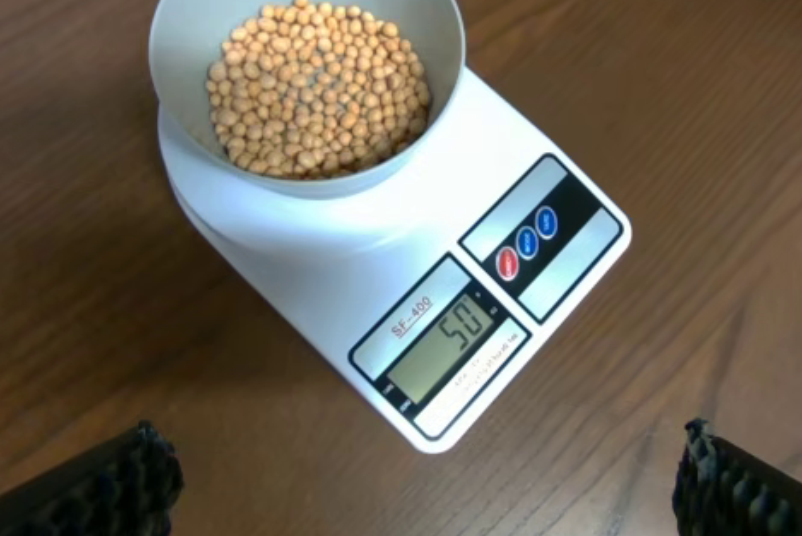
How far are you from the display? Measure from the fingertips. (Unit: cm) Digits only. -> 16.0
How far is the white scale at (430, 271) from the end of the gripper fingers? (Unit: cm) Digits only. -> 16.5
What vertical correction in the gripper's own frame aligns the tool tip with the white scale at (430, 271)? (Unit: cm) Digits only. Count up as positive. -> -4.2
